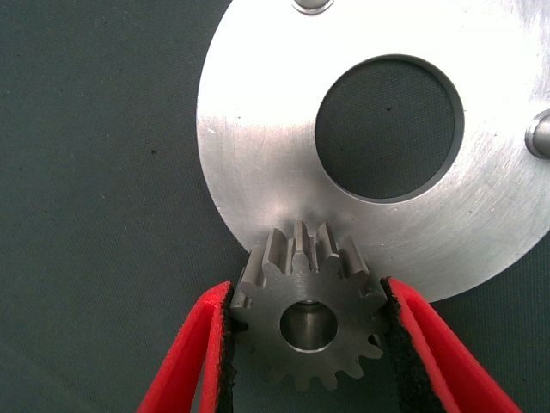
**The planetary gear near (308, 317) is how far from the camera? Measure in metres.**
0.093

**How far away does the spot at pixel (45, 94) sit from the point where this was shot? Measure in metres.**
0.129

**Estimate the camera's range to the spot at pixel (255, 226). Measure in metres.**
0.127

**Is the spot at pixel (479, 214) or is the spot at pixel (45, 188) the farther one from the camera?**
spot at pixel (45, 188)

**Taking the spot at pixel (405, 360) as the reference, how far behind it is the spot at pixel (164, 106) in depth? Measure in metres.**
0.051

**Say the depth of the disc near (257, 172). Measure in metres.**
0.122

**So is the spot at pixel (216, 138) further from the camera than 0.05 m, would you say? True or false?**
True

